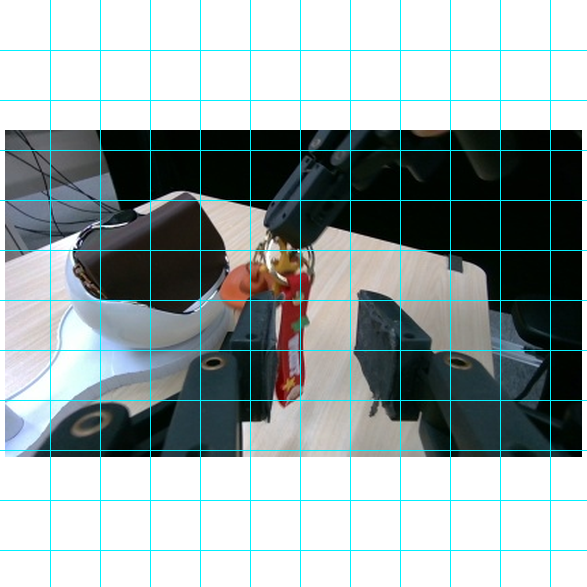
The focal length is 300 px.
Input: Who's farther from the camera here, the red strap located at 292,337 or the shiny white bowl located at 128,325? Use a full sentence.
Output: Of the red strap located at 292,337 and the shiny white bowl located at 128,325, the one farther from the camera is the shiny white bowl.
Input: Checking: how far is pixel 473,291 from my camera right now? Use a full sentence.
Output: Pixel 473,291 has a depth from the camera of 396 mm.
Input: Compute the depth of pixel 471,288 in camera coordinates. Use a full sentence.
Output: From the viewpoint of this photo, pixel 471,288 is 400 mm away.
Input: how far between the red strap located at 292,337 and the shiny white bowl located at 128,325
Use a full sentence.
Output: Taking depth into account, the red strap located at 292,337 and the shiny white bowl located at 128,325 are 136 mm apart.
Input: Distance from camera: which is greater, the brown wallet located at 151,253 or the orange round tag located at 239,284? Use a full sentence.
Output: Of the brown wallet located at 151,253 and the orange round tag located at 239,284, the camera is farther from the brown wallet.
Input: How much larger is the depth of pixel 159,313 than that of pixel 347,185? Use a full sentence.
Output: The camera's distance to pixel 159,313 is greater than its distance to pixel 347,185 by 86 mm.
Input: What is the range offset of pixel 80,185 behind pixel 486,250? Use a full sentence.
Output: Along the viewing axis, pixel 80,185 lies beyond pixel 486,250 by 819 mm.
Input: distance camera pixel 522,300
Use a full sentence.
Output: From the lens, pixel 522,300 is about 350 mm away.
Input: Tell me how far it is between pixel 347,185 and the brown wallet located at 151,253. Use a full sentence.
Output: The real-world distance between pixel 347,185 and the brown wallet located at 151,253 is approximately 165 mm.
